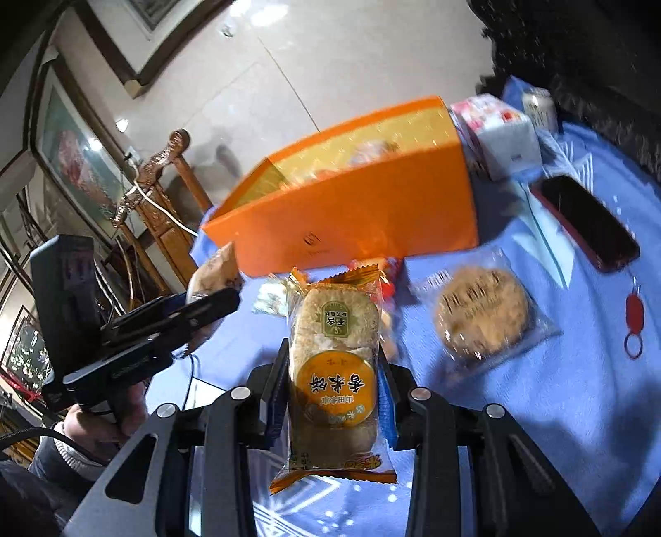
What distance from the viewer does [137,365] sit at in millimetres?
105

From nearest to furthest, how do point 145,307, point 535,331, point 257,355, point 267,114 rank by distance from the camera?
point 535,331 → point 145,307 → point 257,355 → point 267,114

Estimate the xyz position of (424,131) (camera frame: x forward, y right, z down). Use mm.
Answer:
(320, 141, -228)

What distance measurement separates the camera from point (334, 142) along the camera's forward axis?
386mm

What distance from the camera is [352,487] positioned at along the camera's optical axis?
137 millimetres

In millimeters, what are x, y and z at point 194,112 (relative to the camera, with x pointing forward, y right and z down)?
(529, -391, -481)

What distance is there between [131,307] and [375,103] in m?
1.381

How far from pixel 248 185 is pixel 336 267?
0.227 meters

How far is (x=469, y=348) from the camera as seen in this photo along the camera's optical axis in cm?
15.1

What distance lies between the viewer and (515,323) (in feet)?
0.462

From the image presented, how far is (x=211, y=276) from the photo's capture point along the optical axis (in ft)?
0.565

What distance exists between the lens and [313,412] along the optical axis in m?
0.090

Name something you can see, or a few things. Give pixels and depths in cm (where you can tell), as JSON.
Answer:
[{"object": "can", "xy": [537, 105]}, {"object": "red packet", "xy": [386, 275]}, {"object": "red key tag", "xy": [634, 310]}, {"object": "tissue pack", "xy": [496, 132], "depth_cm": 22.3}, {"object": "orange box", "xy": [351, 219], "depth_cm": 24.1}, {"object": "wooden chair", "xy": [165, 198], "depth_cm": 63.8}]

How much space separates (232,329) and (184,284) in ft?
2.252

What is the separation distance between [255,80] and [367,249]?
0.536 metres

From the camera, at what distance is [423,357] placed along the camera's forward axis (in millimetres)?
187

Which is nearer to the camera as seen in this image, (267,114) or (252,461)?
(252,461)

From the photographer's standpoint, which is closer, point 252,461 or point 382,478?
point 382,478
